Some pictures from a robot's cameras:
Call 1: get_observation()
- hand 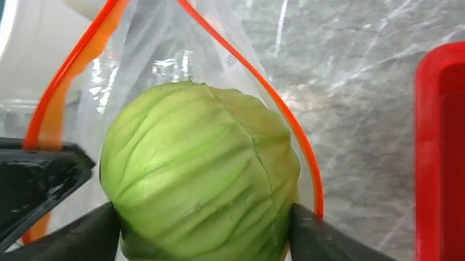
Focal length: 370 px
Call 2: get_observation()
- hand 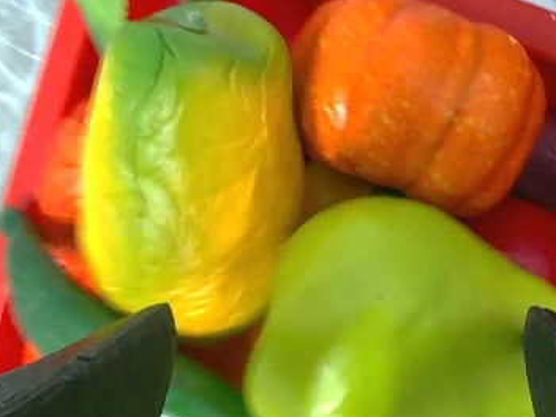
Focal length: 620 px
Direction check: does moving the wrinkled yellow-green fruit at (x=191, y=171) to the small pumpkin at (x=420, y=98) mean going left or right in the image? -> right
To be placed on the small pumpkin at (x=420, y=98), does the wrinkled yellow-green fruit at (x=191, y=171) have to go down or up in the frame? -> up
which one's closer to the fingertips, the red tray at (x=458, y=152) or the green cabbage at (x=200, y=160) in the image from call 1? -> the green cabbage
